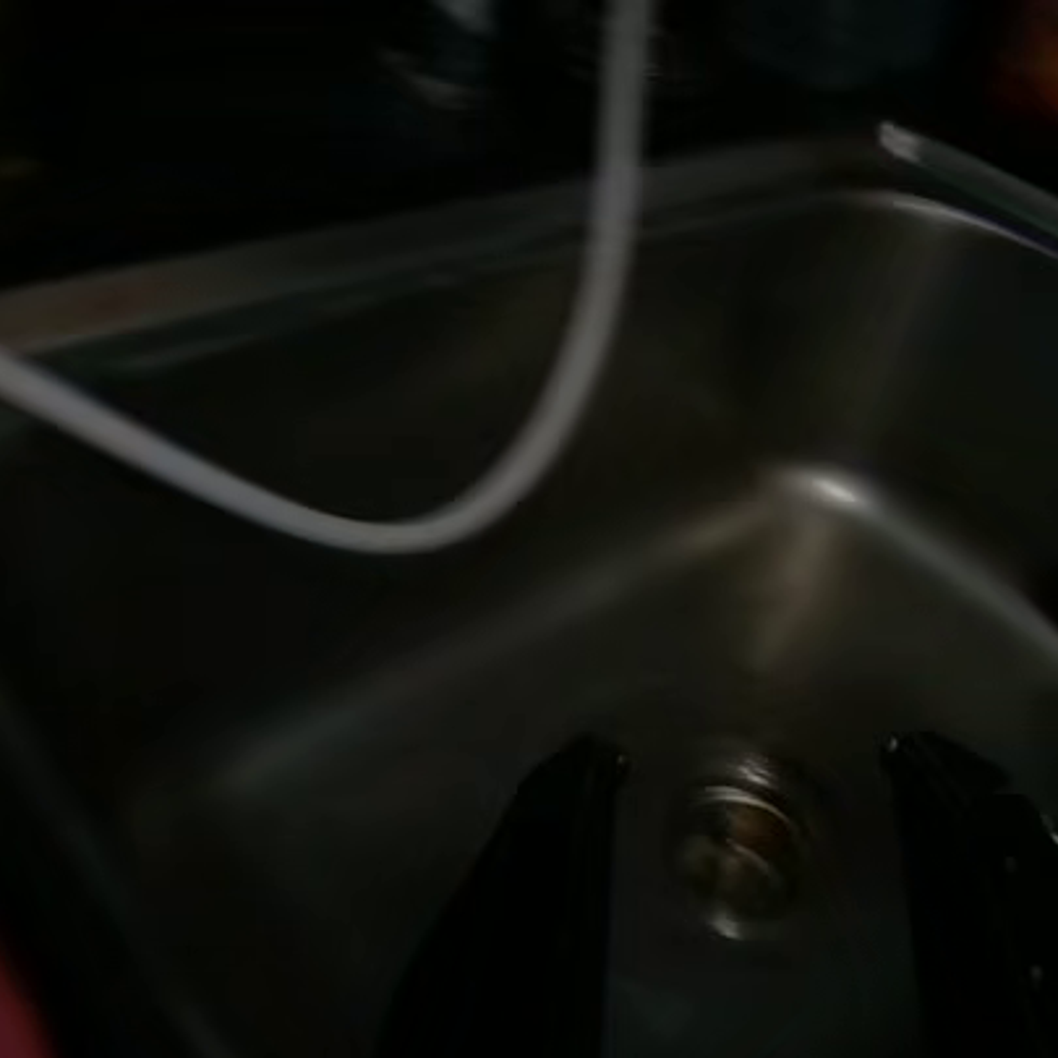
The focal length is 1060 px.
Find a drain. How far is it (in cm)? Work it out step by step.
Position in the image: (737, 842)
Opposite edges: (704, 783), (774, 923)
Size in the image = sqrt((774 - 704)^2 + (923 - 783)^2) = 157 px
Actual size: about 7.0 cm
Distance from the camera = focal length * actual size / size in the image = 1060 * 7.0 / 157 = 47.3 cm
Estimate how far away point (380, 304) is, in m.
0.362
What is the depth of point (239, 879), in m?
0.380
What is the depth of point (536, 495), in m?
0.461
